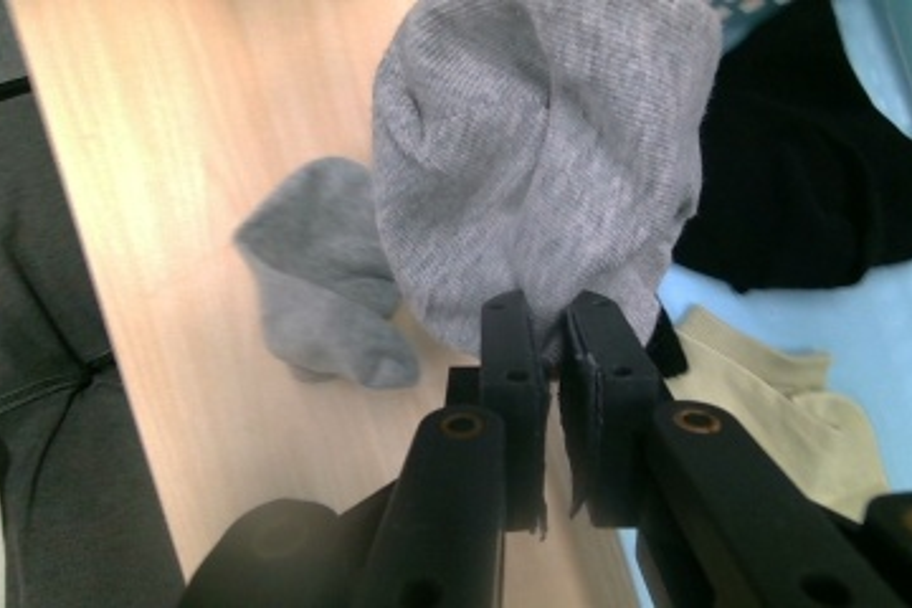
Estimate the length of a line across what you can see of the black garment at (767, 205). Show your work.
Actual span ≈ 10.7 cm
Edges: (697, 269), (874, 110)
Span in pixels = √((874 - 697)² + (269 - 110)²) = 238 px
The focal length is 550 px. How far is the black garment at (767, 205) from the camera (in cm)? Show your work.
Distance = focal length · actual span / span in pixels = 550 · 10.7 / 238 = 24.7 cm
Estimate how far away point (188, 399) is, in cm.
26.8
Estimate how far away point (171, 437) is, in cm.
26.8
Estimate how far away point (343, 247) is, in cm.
25.5
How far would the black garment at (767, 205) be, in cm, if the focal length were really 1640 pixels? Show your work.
Distance = focal length · actual span / span in pixels = 1640 · 10.7 / 238 = 73.7 cm
